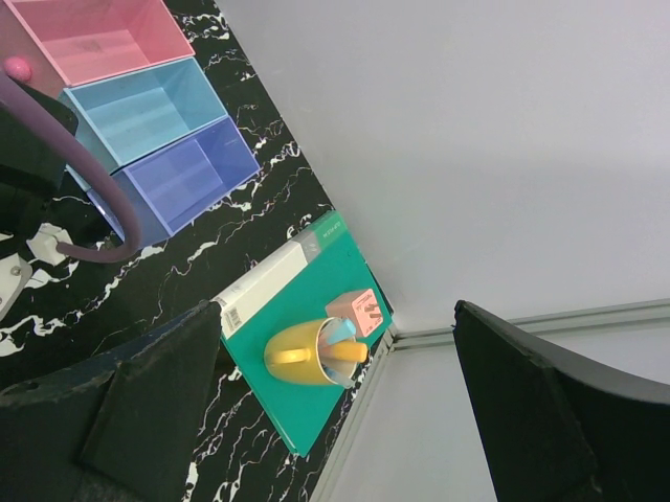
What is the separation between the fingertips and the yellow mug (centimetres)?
32.4 cm
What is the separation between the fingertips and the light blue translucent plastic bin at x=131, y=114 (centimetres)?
42.9 cm
